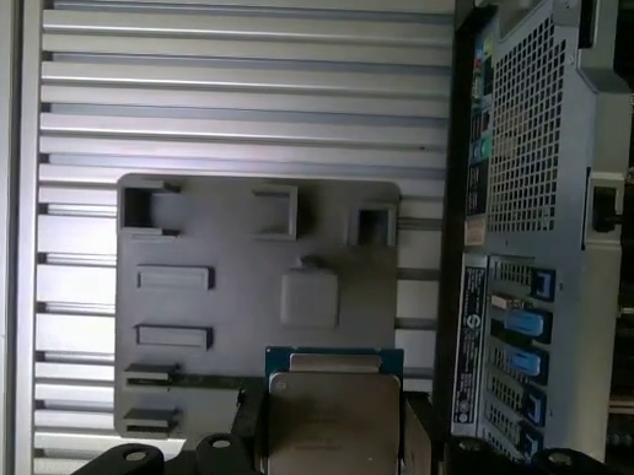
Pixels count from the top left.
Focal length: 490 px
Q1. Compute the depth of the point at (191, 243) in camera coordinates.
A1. About 372 mm.

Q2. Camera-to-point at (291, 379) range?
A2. About 154 mm.

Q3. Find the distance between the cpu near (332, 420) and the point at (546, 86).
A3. About 204 mm.

